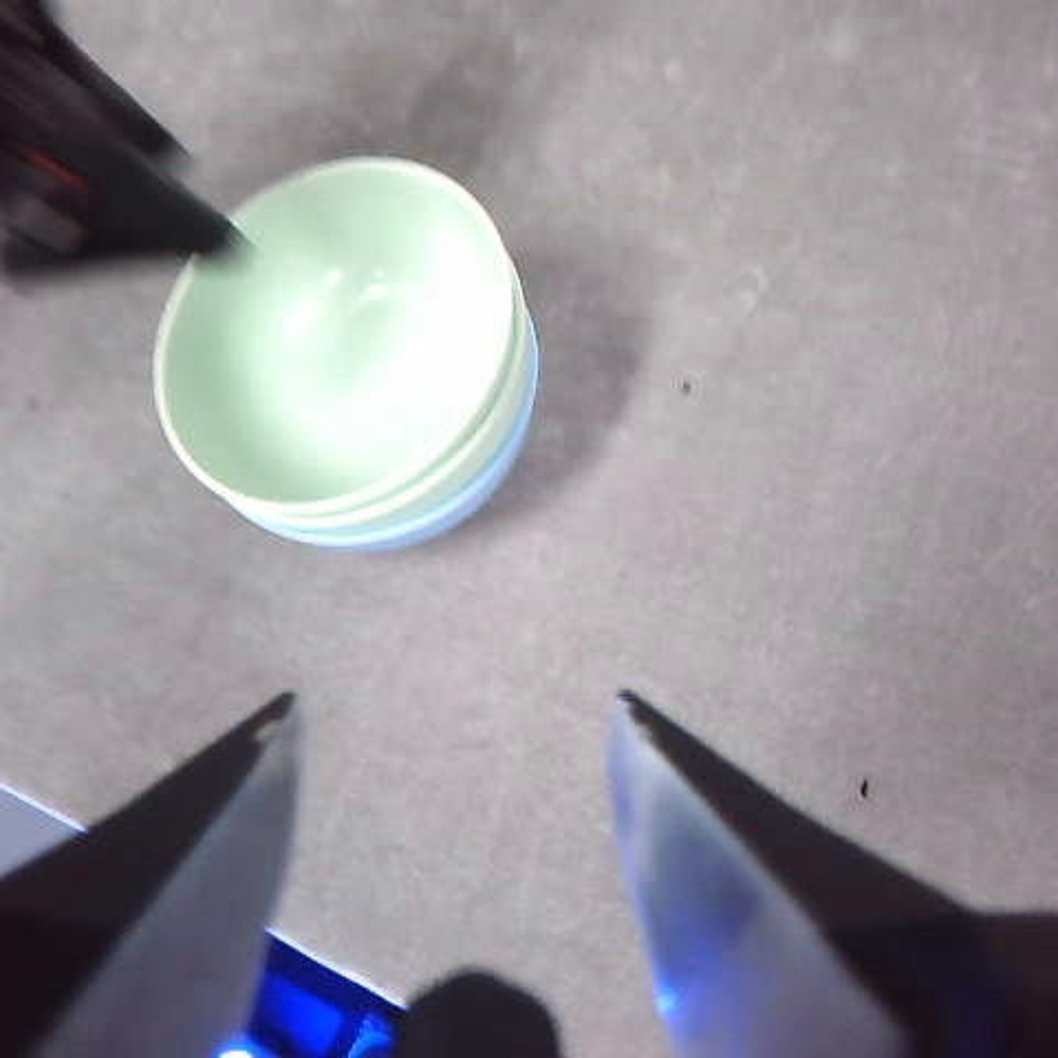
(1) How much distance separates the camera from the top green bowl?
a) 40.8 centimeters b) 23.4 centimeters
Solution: a) 40.8 centimeters
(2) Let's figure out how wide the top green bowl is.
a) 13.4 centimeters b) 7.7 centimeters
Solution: a) 13.4 centimeters
